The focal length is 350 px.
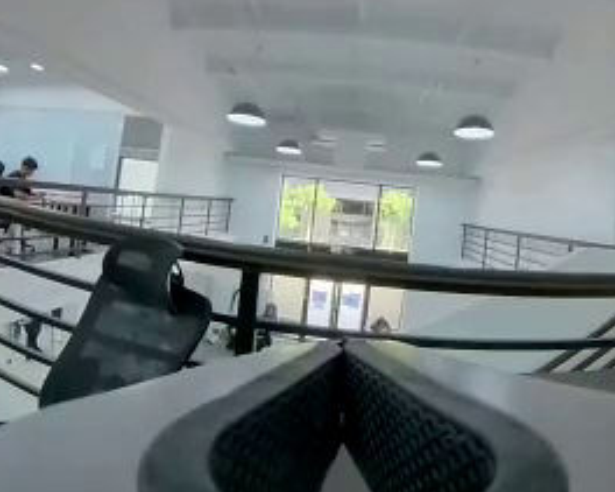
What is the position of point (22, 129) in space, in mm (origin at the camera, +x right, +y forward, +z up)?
(-4931, 5017, 1730)

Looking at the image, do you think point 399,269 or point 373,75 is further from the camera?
point 373,75

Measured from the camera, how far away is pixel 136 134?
5316mm

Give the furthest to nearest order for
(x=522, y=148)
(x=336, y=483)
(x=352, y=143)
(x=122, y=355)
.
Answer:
1. (x=352, y=143)
2. (x=522, y=148)
3. (x=122, y=355)
4. (x=336, y=483)

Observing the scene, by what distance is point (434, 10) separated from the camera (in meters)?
3.562

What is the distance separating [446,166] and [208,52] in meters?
5.252

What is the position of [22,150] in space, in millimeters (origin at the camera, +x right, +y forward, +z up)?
(-4871, 5053, 1371)

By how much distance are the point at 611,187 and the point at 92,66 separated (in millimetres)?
6190

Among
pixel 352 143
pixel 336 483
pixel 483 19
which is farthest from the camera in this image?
pixel 352 143

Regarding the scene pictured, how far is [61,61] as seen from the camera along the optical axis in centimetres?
302.9

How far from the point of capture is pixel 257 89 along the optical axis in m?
6.464

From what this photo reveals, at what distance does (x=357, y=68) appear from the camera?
5403 mm

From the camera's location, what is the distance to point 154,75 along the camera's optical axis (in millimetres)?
4483

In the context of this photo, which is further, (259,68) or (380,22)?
(259,68)

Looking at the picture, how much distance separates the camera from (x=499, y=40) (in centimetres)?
379.0

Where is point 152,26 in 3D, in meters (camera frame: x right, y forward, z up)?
(-2.200, 4.055, 2.873)

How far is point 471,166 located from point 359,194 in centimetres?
254.0

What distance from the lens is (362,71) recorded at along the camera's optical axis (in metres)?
5.401

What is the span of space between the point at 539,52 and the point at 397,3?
2172 mm

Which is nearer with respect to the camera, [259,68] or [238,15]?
[238,15]

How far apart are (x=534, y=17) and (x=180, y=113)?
5345 mm

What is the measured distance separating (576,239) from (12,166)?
867.6cm

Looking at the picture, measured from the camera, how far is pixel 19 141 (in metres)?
5.033
